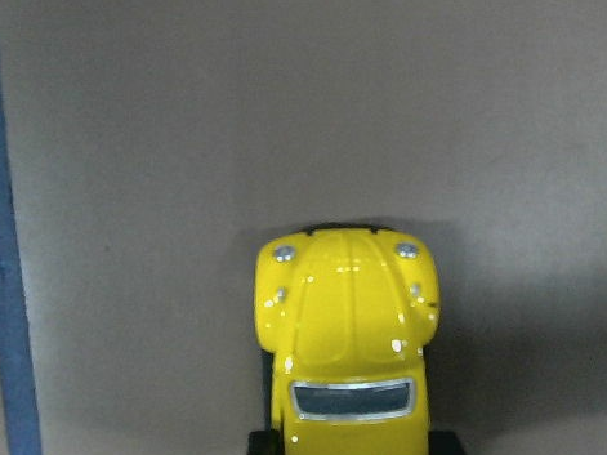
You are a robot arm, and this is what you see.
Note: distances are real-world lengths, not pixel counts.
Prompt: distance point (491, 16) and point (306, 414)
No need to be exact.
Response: Approximately 119 mm

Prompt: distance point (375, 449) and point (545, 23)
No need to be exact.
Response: Approximately 124 mm

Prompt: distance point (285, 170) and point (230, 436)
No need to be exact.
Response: Approximately 82 mm

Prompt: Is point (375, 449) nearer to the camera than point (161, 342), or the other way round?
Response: Point (375, 449)

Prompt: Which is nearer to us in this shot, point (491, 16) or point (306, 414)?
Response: Point (306, 414)

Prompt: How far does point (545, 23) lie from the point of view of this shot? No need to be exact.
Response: Approximately 167 mm

